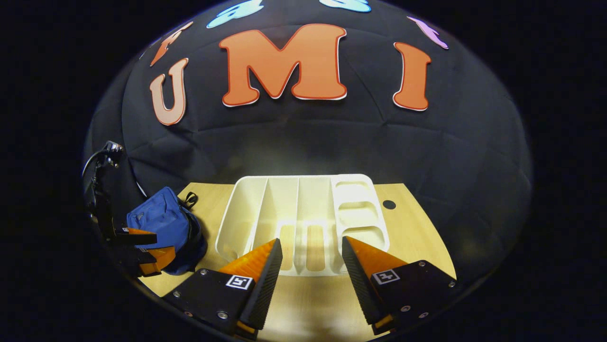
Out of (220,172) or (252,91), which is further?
(220,172)

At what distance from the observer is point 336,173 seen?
0.540 meters

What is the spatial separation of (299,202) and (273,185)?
0.298 feet

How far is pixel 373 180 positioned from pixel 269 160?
404 millimetres

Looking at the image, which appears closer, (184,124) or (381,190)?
(184,124)

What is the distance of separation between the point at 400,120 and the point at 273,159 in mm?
454

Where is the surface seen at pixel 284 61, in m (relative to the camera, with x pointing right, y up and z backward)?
(-0.054, 0.350, -0.297)

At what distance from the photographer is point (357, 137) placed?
43.7 centimetres

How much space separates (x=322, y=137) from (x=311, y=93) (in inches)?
6.20

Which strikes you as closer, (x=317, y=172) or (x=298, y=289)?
(x=298, y=289)

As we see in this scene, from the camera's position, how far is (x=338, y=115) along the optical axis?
15.70 inches

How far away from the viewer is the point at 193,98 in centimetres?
35.4

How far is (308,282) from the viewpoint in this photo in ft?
0.942

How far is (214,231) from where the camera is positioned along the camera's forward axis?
425 mm

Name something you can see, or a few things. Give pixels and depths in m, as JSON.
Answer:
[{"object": "empty white bookshelf", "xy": [303, 223], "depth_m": 0.456}, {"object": "tabletop", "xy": [417, 228], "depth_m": 0.383}]

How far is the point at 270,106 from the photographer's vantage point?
39.3 centimetres

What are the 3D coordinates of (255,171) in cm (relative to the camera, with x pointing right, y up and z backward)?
(-19.1, 1.7, -56.7)

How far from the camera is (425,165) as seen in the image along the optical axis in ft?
1.543
